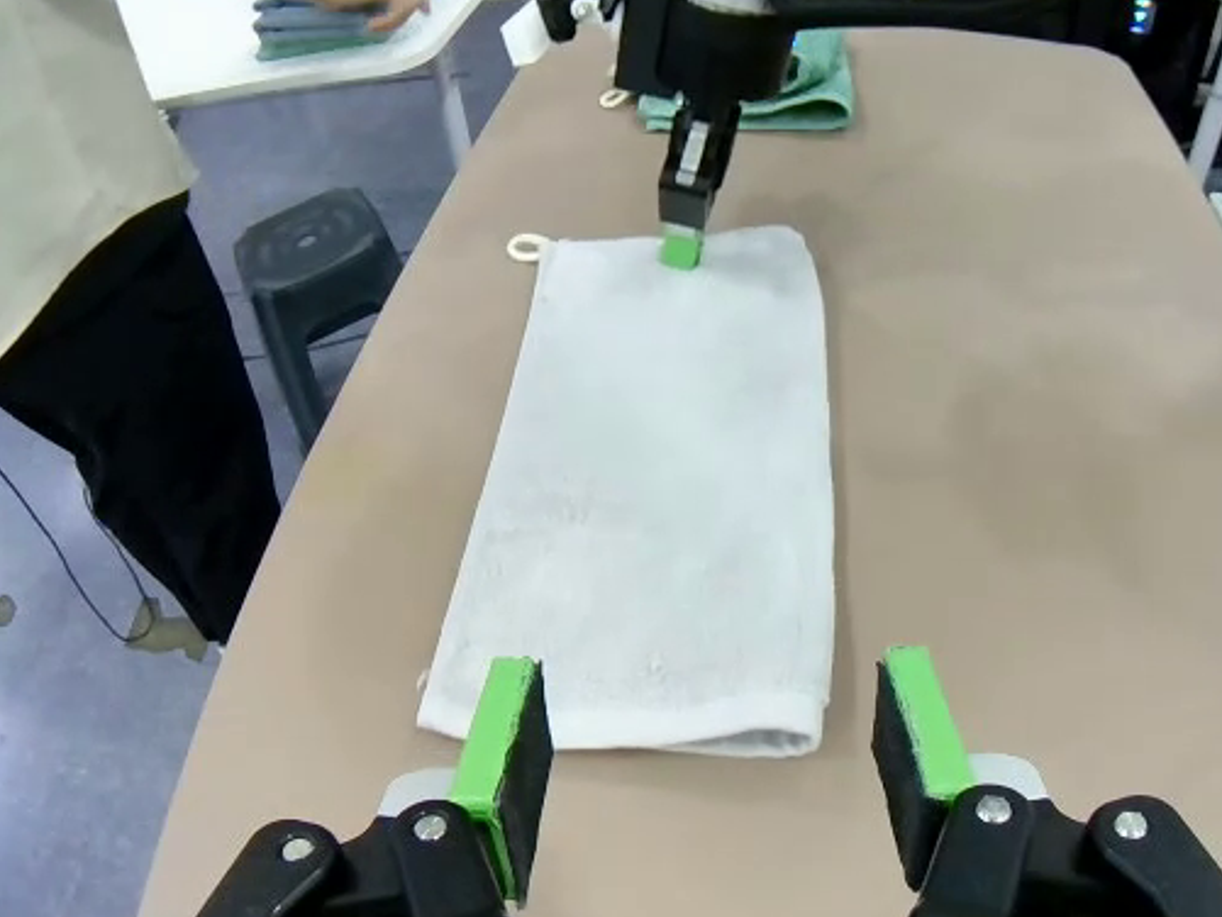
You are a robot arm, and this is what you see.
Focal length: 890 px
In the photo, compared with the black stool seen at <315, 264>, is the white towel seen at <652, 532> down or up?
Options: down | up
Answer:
down
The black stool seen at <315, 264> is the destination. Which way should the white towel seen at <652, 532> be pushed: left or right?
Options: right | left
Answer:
left
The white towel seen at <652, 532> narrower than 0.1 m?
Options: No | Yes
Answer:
No
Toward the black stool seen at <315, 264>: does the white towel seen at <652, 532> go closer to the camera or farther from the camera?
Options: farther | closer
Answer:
farther
